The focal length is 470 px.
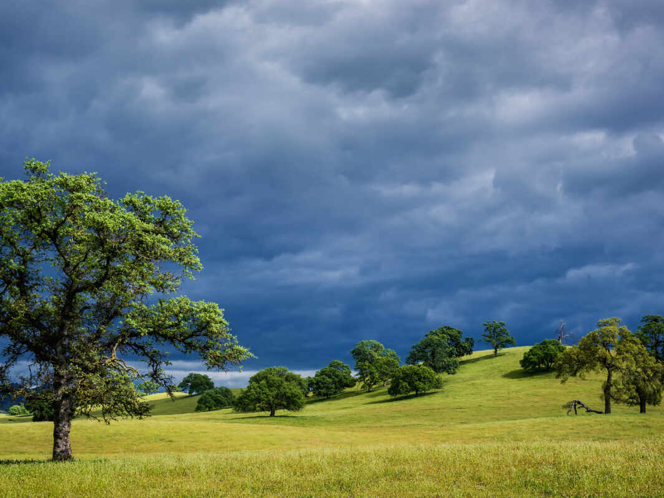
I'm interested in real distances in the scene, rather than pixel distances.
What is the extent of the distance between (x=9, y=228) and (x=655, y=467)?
29.1 metres

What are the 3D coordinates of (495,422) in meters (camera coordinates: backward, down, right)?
(-58.67, 21.69, 20.36)

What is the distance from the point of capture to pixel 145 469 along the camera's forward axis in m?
17.7

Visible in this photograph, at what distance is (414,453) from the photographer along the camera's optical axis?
19734mm

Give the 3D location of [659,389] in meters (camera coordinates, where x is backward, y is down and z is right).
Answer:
(-61.66, 18.28, 42.66)

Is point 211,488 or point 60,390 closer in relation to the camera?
point 211,488

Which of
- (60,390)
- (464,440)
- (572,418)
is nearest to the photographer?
(60,390)

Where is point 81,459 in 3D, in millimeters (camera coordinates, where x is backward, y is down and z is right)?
(-25404, 11517, -13769)

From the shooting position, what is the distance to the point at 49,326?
24.2 m

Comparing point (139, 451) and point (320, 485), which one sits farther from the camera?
point (139, 451)

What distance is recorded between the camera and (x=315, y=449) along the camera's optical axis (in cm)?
2610

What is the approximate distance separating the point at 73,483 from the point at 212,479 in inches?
172

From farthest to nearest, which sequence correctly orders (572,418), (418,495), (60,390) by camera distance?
(572,418) → (60,390) → (418,495)

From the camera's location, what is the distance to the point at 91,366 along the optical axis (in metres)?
22.1

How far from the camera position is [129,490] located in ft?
43.9

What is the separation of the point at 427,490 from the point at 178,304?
1710 cm

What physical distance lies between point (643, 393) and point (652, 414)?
8.68 meters

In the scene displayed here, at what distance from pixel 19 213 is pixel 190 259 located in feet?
28.4

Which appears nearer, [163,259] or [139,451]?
[163,259]

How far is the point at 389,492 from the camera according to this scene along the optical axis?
40.2 ft

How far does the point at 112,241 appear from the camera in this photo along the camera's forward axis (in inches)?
913

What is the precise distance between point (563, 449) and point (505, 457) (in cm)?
364

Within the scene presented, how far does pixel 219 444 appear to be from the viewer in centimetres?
4986
